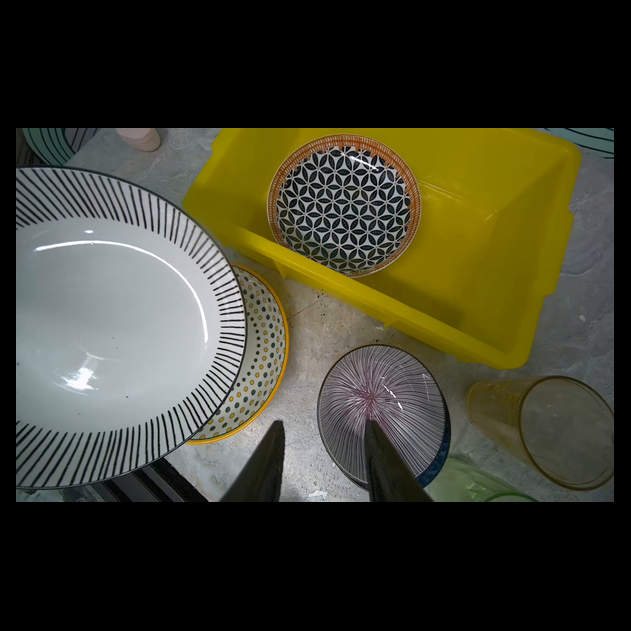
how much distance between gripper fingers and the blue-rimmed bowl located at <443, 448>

Distance is 14.9 cm.

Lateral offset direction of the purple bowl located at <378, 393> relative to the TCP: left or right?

Right, that's it.

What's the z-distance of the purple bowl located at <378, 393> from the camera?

I'd say 23.2 cm.

